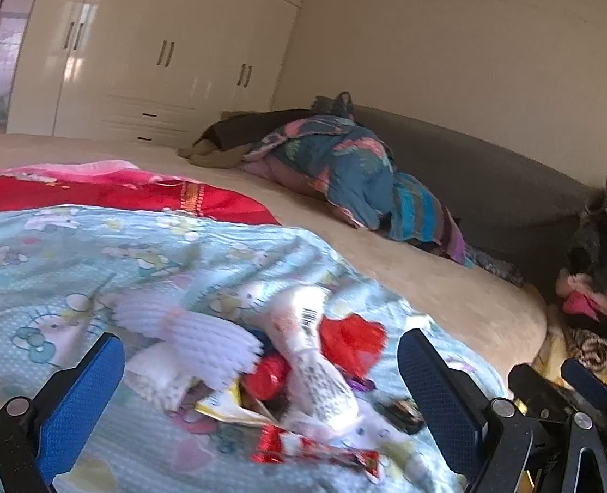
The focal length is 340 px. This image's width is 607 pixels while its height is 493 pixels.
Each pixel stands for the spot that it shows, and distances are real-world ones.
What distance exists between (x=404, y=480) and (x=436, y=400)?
0.825 feet

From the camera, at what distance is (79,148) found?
1122mm

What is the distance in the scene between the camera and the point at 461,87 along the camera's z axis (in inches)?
74.26

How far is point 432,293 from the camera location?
2.738 ft

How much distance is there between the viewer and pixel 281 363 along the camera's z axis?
0.969ft

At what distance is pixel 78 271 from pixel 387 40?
270.0 centimetres

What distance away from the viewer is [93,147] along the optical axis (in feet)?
4.034

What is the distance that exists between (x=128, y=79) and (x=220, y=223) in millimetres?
2330

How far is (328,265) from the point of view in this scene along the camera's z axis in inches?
27.08

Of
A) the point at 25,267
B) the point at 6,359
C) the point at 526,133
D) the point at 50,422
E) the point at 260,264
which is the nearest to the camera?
the point at 50,422

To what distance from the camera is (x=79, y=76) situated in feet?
6.210

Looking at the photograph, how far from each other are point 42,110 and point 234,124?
5.338 feet

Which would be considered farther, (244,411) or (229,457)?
(244,411)

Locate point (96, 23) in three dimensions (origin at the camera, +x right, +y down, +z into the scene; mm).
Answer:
(-1503, -1732, 1774)

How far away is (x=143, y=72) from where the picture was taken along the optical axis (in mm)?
2237

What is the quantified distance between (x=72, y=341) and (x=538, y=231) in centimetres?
181.8

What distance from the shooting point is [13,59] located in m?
1.838

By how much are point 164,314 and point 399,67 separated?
8.342ft

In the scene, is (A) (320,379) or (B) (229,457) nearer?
(B) (229,457)

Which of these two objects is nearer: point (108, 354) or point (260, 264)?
point (108, 354)

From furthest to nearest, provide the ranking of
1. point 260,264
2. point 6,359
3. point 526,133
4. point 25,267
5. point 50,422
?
point 526,133 > point 260,264 > point 25,267 > point 6,359 > point 50,422

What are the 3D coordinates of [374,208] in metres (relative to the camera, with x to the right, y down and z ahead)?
(0.274, -0.144, 1.275)

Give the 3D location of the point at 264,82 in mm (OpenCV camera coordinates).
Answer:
(-346, -1625, 3033)
